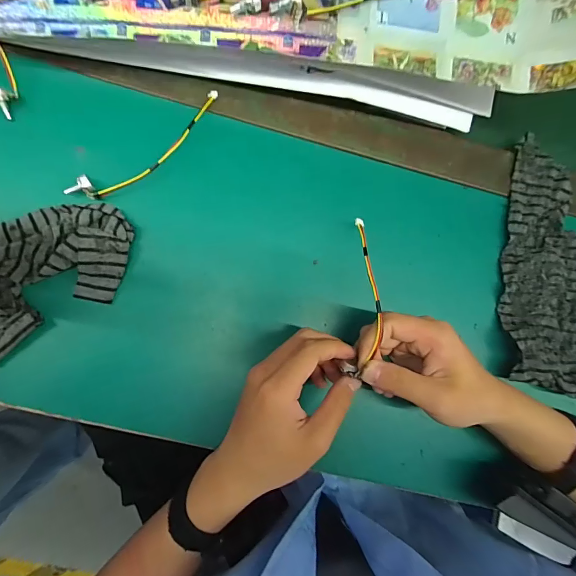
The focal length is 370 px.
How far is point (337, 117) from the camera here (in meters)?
0.37

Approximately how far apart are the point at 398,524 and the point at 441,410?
0.16m

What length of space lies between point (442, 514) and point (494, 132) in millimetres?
383

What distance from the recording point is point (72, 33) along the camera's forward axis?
0.29 m

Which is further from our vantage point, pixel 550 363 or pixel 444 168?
pixel 444 168

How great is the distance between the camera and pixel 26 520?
973mm

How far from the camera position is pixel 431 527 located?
1.118 feet

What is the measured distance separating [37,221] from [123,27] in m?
0.18

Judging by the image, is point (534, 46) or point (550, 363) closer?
point (534, 46)

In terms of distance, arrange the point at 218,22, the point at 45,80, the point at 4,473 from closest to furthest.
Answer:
the point at 218,22
the point at 45,80
the point at 4,473

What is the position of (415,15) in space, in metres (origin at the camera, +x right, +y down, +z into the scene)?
(0.105, -0.226, 0.305)

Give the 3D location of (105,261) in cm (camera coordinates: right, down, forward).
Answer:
(-15.7, -2.3, 31.7)

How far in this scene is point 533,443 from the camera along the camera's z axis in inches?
11.96

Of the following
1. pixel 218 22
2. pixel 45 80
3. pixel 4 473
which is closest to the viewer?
pixel 218 22

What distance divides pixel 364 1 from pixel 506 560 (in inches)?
17.91

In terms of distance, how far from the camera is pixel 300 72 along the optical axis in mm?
329

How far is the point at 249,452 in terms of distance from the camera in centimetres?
27.1

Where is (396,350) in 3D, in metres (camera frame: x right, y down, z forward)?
(0.092, 0.053, 0.312)

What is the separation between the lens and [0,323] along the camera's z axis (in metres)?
0.31

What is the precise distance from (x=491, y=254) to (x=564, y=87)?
147 millimetres

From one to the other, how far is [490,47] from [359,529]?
16.53 inches

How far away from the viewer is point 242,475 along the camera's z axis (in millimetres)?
275

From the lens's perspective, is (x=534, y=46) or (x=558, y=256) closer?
(x=534, y=46)
